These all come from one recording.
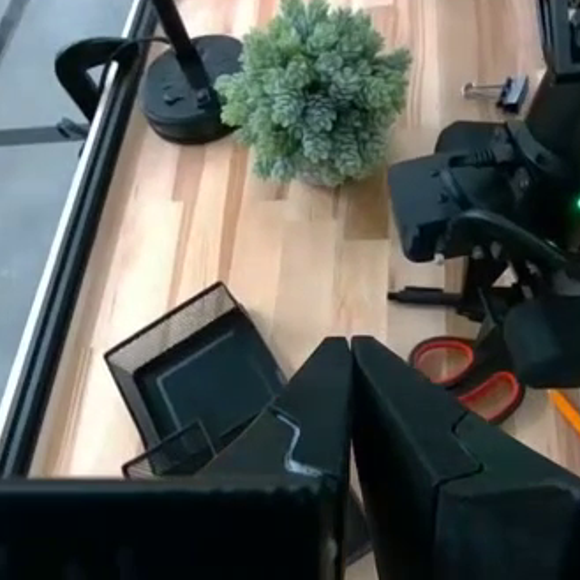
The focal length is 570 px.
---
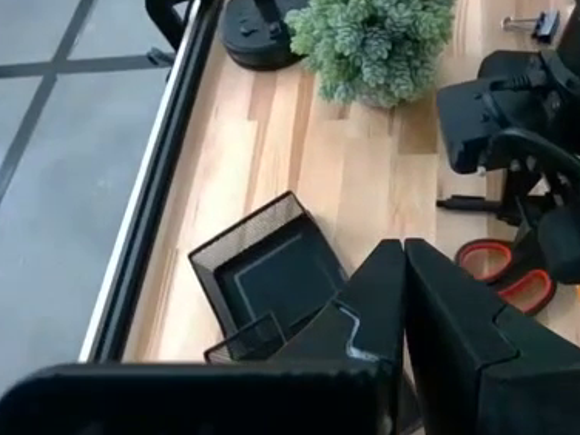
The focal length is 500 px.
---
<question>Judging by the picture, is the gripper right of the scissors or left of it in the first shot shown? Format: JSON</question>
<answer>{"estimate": "left"}</answer>
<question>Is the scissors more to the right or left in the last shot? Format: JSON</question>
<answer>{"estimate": "right"}</answer>
